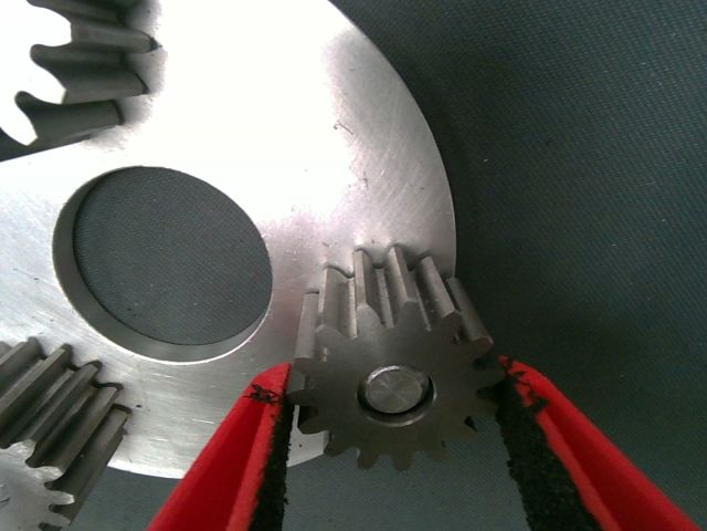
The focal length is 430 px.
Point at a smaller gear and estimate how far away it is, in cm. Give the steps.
Position in the image: (396, 365)
Edge pixels: (298, 345), (501, 375)
Apparent size = √((501 − 298)² + (375 − 345)²) = 205 px
Physical size ≈ 4.0 cm
Distance from the camera = focal length × physical size ÷ apparent size = 430 × 4.0 ÷ 205 = 8.4 cm
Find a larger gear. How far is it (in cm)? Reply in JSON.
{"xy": [62, 420], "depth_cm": 10.1}
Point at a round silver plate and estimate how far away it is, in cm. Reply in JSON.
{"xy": [276, 104], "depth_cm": 8.5}
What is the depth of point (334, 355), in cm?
7.8
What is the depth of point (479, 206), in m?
0.105
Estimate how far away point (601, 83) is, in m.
0.095
